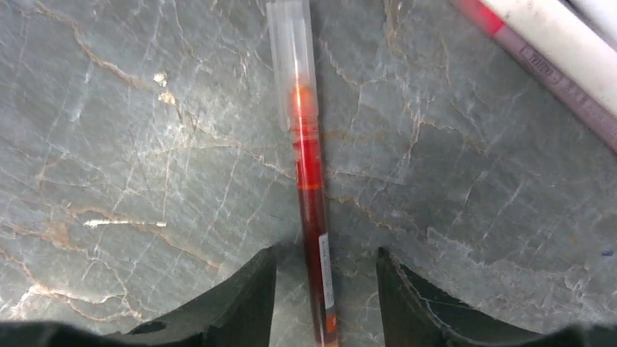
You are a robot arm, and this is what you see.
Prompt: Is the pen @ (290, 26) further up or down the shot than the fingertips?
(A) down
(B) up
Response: B

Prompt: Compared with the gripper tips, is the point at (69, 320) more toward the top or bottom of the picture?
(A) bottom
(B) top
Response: A

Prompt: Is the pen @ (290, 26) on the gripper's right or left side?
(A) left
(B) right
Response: A

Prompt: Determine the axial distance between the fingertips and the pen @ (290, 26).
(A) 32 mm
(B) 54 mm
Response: B

